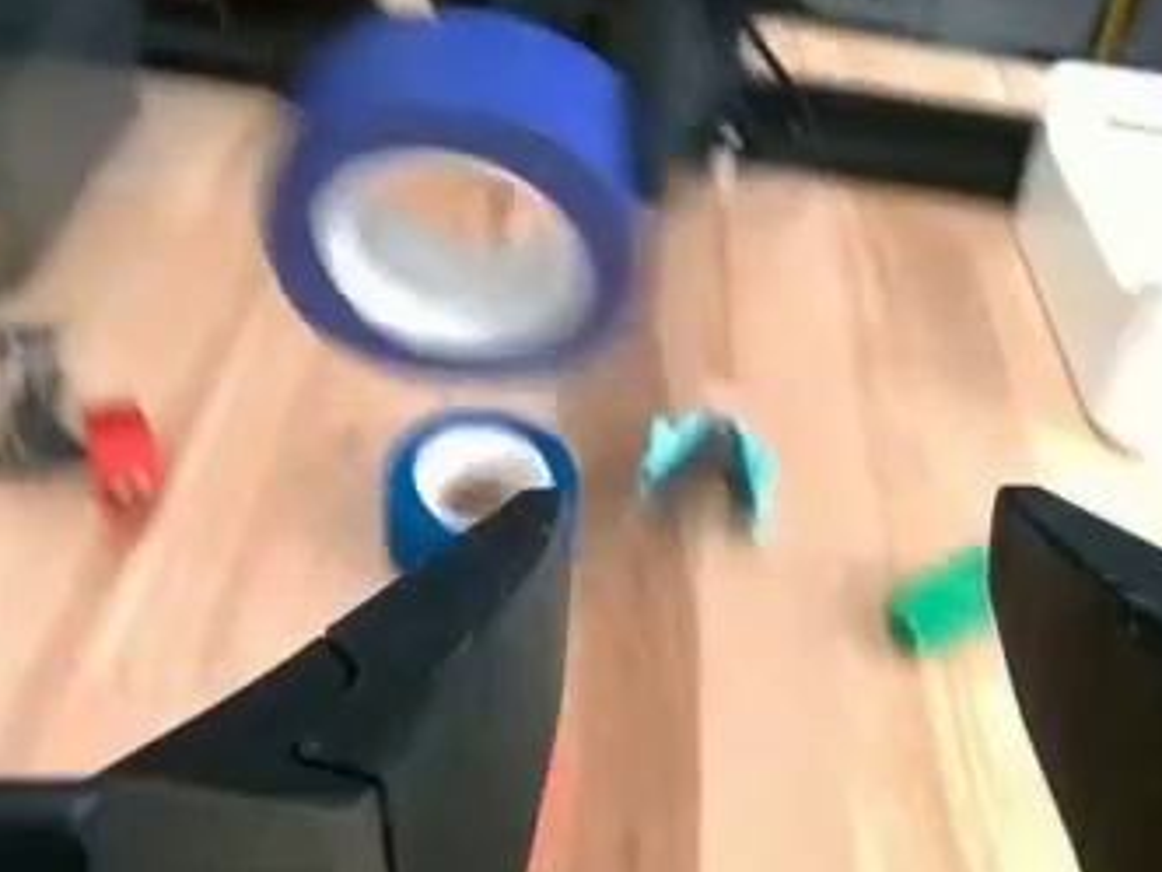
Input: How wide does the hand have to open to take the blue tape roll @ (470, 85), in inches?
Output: 2.0in
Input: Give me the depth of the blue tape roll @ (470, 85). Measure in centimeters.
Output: 15.8cm
